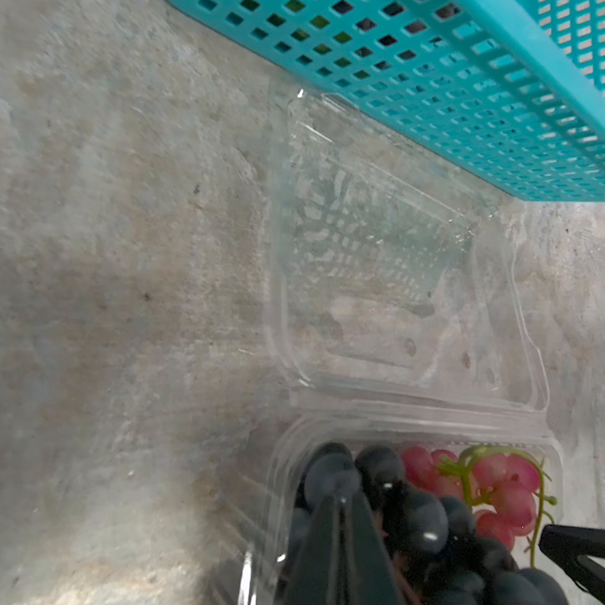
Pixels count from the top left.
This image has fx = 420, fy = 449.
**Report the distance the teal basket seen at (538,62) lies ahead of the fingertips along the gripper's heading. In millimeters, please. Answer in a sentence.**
The along-axis distance from the fingertips to the teal basket seen at (538,62) works out to 78 millimeters.

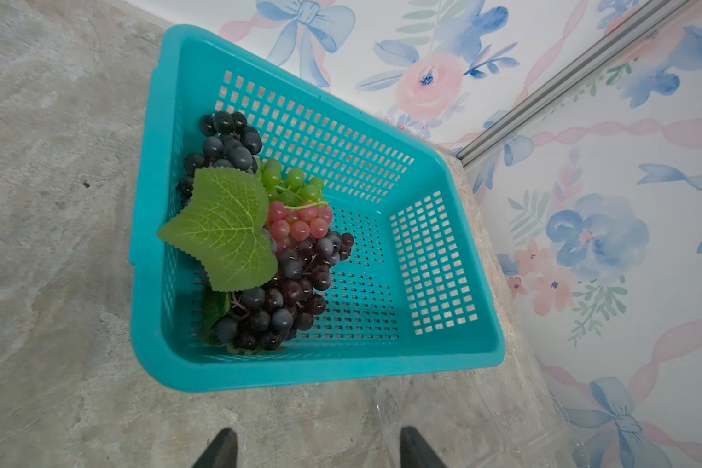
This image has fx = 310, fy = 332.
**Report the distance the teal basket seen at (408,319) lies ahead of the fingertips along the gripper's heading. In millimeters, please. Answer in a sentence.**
The along-axis distance from the fingertips to the teal basket seen at (408,319) works out to 268 millimeters.

